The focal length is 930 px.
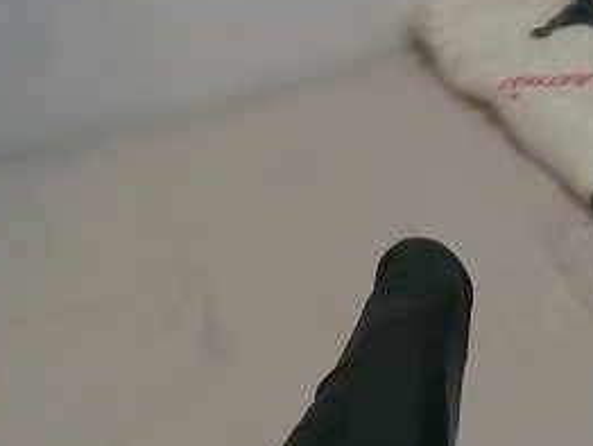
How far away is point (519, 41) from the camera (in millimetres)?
905

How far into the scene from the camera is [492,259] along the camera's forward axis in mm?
737

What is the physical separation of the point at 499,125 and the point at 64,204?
41.3 cm

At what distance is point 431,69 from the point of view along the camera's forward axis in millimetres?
991

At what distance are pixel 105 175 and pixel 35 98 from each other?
0.117 meters

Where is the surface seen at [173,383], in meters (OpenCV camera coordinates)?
(-0.086, 0.115, 0.692)

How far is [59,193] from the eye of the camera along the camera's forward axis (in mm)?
910

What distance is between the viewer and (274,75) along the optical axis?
101.6 centimetres

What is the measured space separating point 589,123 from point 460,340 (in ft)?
2.404

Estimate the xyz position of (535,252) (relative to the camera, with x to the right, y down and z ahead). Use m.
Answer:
(0.193, 0.024, 0.733)

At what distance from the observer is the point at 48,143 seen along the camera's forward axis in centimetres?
98.6

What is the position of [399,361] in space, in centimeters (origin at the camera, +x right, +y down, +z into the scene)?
(0.9, 1.2, 8.1)

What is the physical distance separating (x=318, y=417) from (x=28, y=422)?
0.650 meters

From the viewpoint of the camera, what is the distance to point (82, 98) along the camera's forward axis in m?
0.976

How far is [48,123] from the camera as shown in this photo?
3.221 feet

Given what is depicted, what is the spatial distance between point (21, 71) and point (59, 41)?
0.047m

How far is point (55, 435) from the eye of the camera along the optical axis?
67.3 centimetres
